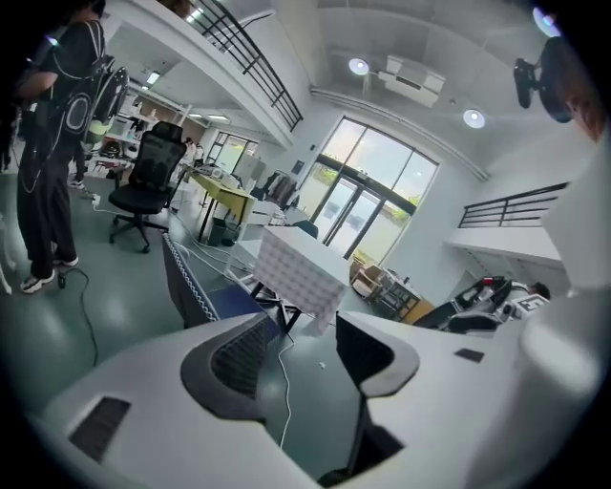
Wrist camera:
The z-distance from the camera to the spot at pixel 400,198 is 3.71 meters.
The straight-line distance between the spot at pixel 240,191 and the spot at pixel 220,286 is 1.24 meters.
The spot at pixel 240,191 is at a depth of 1.79 meters.
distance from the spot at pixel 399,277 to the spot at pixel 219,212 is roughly 4.29 meters
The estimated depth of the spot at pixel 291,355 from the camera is 1.00 meters.
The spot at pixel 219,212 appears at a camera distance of 2.72 meters.
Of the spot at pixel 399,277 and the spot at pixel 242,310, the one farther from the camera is the spot at pixel 399,277.
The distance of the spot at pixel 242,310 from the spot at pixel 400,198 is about 4.69 meters.
